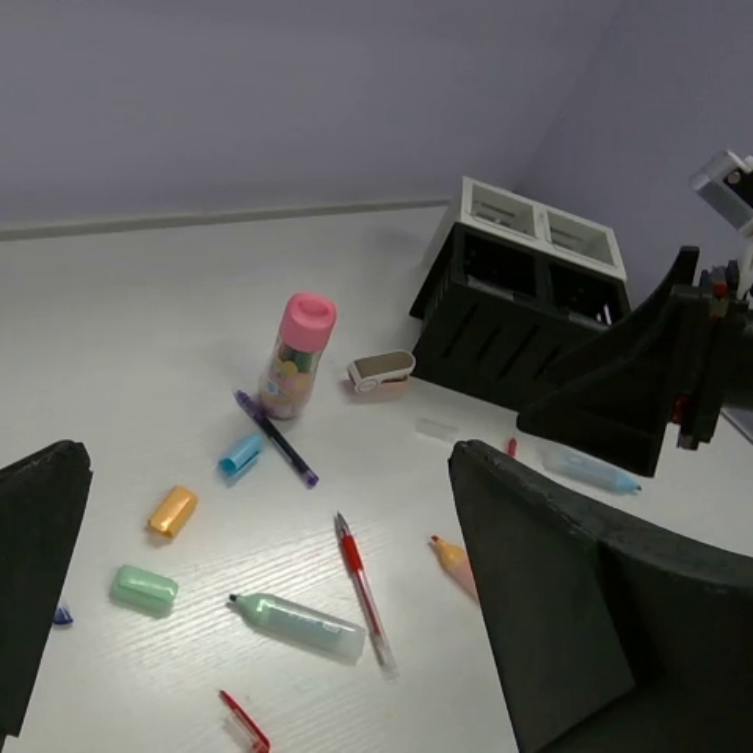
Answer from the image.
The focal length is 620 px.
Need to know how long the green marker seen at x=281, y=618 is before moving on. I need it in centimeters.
10.1
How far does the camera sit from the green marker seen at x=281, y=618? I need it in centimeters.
43.5
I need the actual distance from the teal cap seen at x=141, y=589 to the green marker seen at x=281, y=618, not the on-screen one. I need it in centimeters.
10.0
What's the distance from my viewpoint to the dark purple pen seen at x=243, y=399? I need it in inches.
22.3
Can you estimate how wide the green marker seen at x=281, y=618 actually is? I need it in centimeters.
2.6
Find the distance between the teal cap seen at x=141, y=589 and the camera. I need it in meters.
0.420
